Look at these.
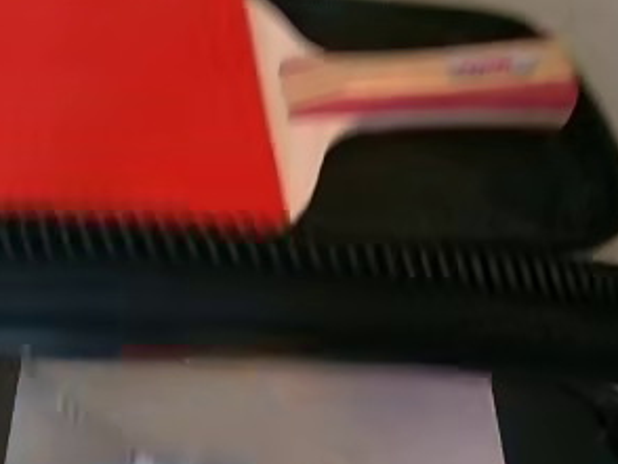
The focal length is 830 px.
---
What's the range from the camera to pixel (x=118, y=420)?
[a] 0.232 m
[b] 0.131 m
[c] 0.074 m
a
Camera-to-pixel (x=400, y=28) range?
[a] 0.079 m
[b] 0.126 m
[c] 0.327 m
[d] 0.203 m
c
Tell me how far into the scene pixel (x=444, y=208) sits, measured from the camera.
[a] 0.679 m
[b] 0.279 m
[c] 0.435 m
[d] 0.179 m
b
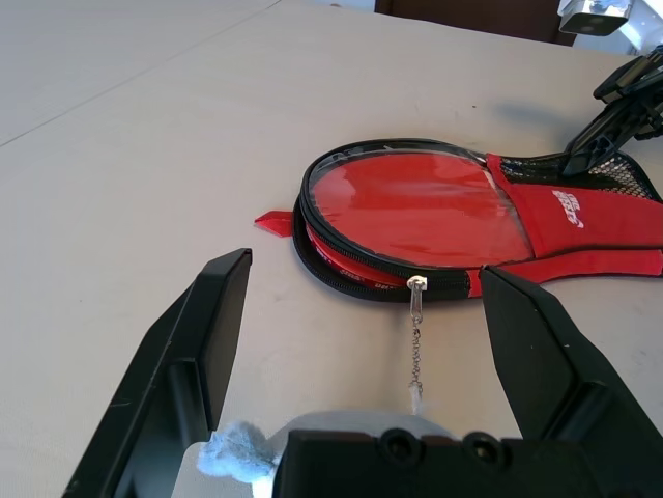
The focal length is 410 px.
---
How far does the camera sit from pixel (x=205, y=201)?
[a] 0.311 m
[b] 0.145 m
a
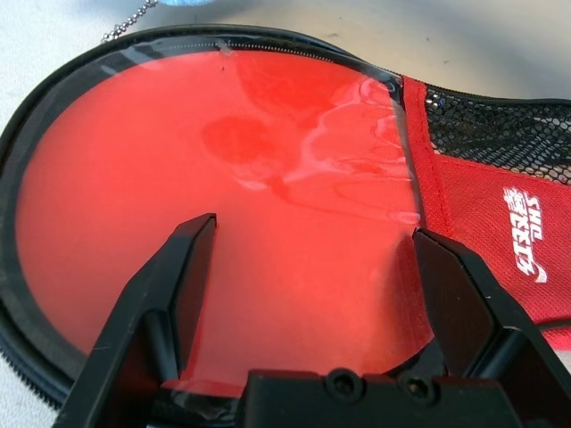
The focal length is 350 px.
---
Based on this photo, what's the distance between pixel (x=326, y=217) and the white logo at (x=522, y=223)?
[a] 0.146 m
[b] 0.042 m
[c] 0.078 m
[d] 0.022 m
c
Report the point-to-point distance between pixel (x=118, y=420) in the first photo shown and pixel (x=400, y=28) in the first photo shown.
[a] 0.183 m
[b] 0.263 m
a
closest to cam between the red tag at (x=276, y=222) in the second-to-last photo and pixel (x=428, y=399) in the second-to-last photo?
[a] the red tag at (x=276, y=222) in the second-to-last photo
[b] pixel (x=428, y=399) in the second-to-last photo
b
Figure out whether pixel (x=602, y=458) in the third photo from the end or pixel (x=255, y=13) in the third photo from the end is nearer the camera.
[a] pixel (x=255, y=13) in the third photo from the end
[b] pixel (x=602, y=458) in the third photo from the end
b
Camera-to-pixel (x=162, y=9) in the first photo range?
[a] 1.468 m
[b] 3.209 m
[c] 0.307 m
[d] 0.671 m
c
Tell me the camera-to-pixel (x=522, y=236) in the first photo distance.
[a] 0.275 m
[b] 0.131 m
a
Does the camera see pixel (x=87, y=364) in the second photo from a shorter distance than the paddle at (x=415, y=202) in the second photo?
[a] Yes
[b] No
a
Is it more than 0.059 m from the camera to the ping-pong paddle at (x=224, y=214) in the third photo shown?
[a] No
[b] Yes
b
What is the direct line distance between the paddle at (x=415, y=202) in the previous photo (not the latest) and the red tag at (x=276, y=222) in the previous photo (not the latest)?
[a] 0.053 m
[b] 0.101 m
b
